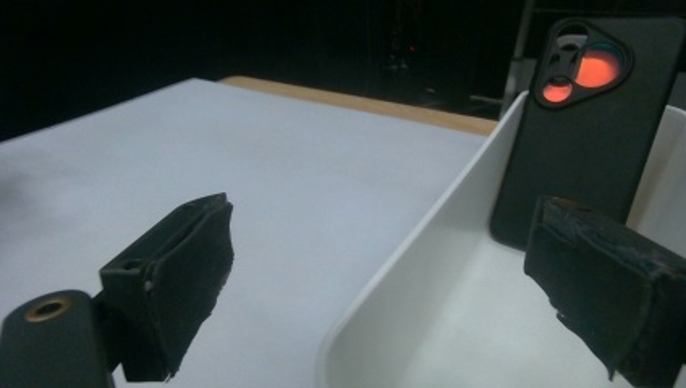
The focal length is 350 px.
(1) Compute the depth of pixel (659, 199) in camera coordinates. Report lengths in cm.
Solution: ~22.8 cm
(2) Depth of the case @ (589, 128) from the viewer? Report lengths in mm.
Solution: ~231 mm
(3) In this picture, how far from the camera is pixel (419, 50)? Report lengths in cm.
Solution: ~203.3 cm
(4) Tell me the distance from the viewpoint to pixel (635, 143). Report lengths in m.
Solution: ~0.221 m
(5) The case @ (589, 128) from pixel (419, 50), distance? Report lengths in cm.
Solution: ~198.5 cm
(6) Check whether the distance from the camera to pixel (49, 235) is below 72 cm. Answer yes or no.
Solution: yes
